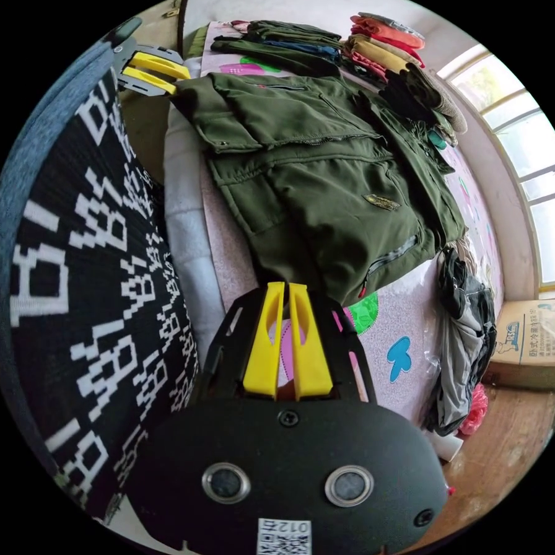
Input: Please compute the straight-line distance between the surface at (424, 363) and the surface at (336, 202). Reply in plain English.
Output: Roughly 52.9 centimetres.
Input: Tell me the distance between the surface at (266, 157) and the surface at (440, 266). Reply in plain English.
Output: About 57.4 centimetres, straight-line.
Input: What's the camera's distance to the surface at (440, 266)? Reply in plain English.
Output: That's 39.6 centimetres.
